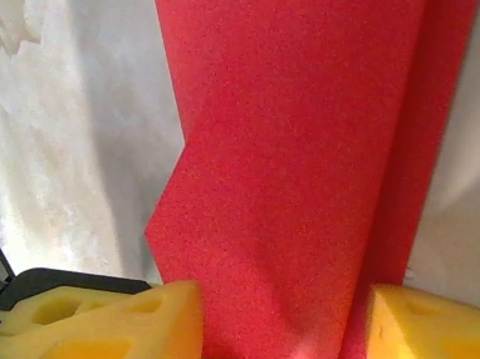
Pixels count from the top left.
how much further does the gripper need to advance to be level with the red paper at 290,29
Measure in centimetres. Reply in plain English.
The approach depth from the fingertips to the red paper at 290,29 is about 1.0cm.
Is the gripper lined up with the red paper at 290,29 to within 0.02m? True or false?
false
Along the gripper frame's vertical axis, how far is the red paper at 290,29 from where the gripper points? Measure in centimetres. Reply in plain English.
The up/down offset of the red paper at 290,29 from the tool axis, in the end effector's frame, is 5.1cm up.
